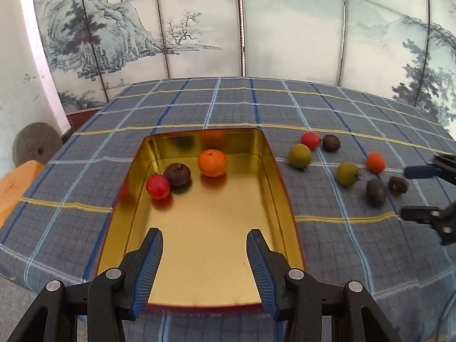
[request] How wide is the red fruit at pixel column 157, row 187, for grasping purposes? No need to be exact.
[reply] 3 cm
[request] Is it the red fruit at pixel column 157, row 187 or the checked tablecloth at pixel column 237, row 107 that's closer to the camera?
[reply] The red fruit
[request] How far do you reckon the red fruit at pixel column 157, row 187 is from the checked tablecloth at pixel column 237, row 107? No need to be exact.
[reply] 30 cm
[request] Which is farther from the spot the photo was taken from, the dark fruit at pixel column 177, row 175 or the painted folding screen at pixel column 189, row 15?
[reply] The painted folding screen
